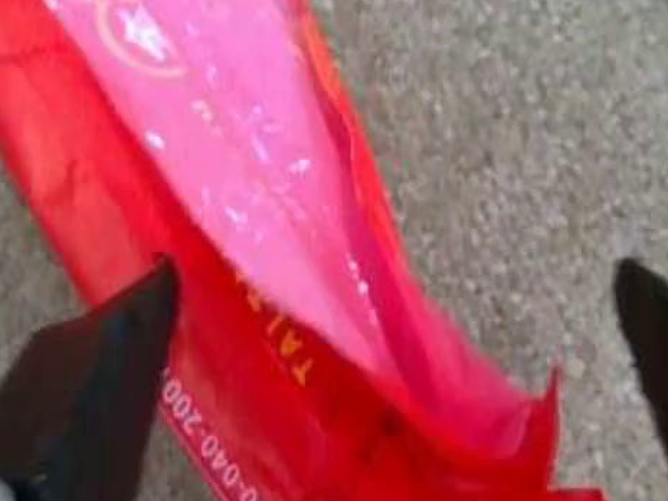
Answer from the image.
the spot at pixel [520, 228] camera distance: 16.6 cm
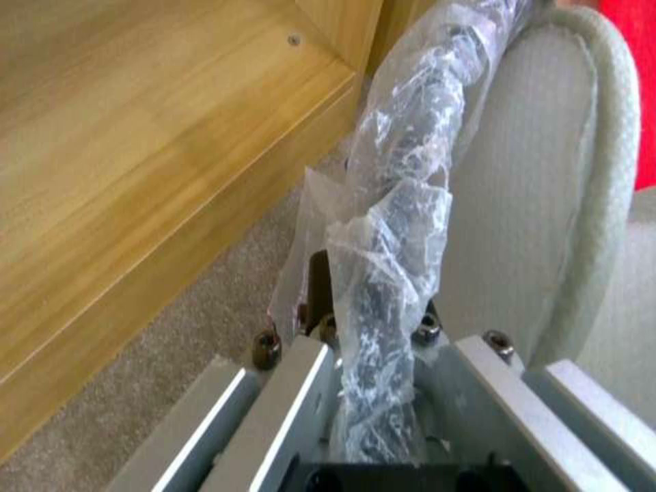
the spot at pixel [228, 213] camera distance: 33.1 cm
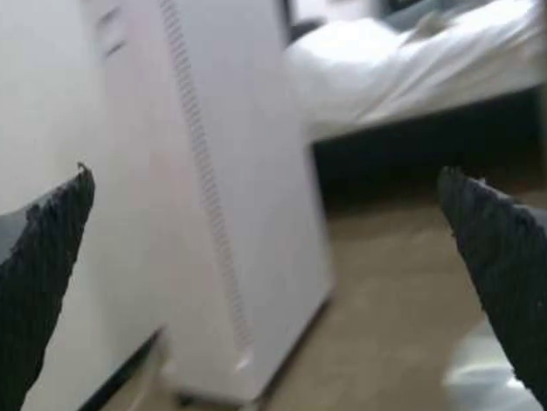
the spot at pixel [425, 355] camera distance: 116.9 cm
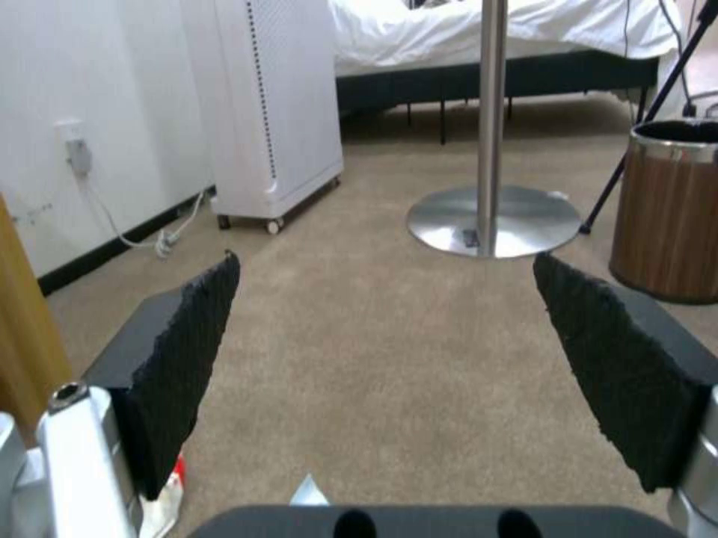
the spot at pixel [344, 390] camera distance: 70.1 cm
